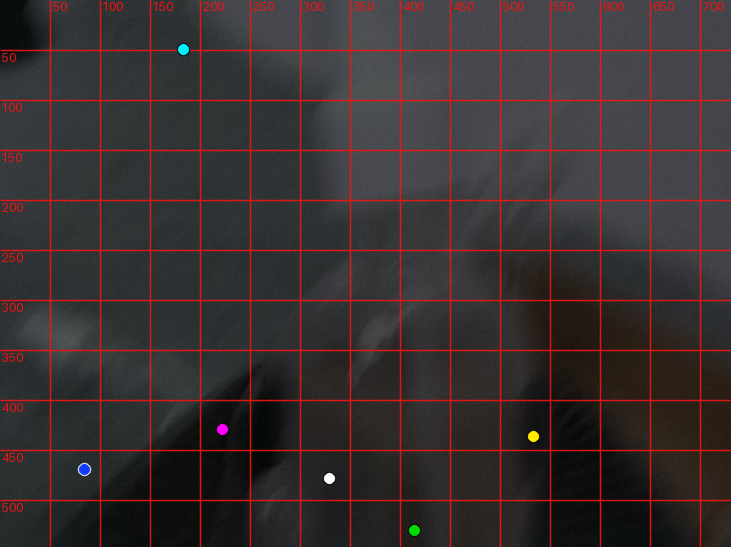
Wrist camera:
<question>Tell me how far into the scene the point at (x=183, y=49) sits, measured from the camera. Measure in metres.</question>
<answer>0.626 metres</answer>
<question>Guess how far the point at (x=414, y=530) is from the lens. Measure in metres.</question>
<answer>0.123 metres</answer>
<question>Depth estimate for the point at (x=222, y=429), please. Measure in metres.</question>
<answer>0.110 metres</answer>
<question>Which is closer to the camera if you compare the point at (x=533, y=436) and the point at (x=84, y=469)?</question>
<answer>The point at (x=533, y=436)</answer>
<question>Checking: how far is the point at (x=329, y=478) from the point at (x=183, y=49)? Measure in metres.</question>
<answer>0.575 metres</answer>
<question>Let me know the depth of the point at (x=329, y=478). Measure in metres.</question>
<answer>0.123 metres</answer>
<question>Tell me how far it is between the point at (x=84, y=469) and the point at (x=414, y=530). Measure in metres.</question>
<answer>0.209 metres</answer>
